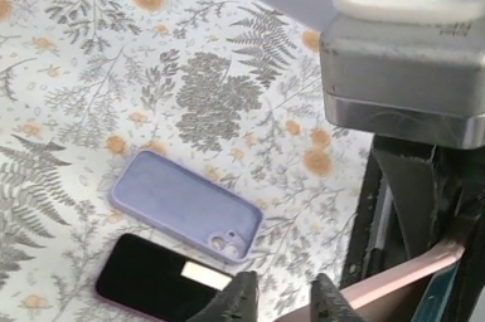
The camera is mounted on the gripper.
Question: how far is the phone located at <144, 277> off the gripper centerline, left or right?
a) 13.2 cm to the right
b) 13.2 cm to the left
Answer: b) 13.2 cm to the left

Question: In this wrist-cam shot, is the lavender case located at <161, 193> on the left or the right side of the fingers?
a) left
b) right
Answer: a) left

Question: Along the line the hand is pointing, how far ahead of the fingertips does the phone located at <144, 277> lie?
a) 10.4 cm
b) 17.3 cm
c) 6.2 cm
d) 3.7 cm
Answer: b) 17.3 cm

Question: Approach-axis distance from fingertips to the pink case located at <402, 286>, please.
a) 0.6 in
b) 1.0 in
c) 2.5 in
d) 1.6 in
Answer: a) 0.6 in

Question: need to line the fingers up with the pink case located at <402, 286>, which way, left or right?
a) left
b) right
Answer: b) right

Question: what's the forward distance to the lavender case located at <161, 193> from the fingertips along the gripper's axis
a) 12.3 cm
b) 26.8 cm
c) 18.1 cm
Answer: b) 26.8 cm

